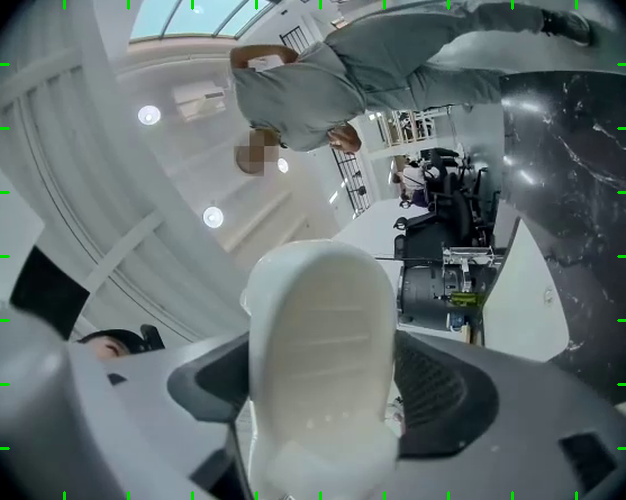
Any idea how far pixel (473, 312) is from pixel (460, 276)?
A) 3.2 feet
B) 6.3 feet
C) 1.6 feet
A)
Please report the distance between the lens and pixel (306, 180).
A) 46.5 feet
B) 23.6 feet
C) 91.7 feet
B)
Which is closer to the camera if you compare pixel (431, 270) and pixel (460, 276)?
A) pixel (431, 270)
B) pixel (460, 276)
B)
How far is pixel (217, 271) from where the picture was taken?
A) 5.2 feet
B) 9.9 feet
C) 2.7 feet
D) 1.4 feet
A)
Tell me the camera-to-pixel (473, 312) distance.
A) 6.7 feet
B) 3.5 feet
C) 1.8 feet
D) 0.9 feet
C)
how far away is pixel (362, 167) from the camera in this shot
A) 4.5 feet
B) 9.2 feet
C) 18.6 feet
C)
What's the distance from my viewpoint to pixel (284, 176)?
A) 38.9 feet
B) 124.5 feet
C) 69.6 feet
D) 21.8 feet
D)
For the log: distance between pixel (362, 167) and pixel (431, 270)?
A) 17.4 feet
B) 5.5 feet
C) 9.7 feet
A)
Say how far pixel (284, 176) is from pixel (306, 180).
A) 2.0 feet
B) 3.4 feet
B)
